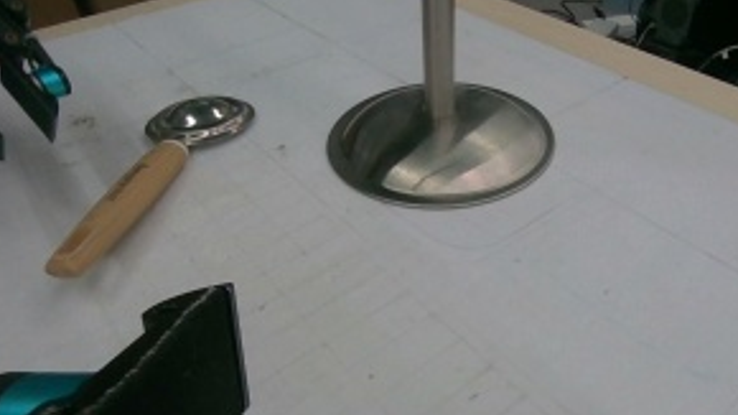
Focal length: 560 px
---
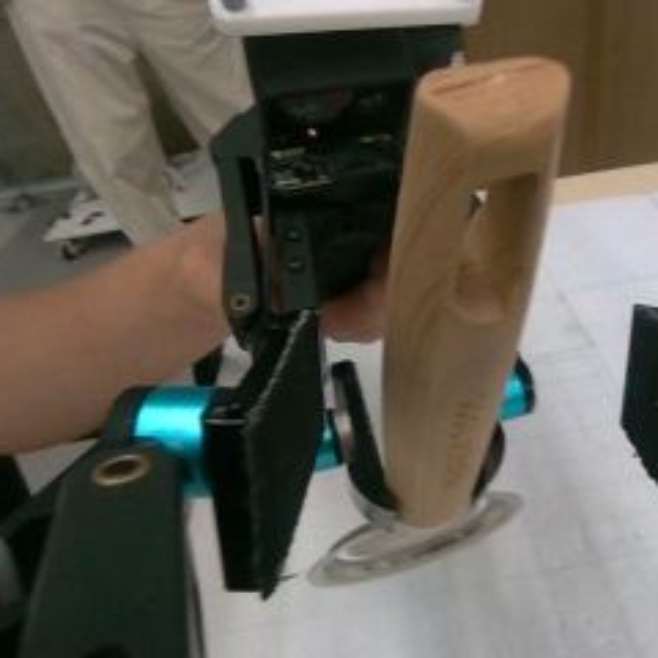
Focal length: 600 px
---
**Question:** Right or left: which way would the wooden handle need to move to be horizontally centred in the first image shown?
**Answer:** right

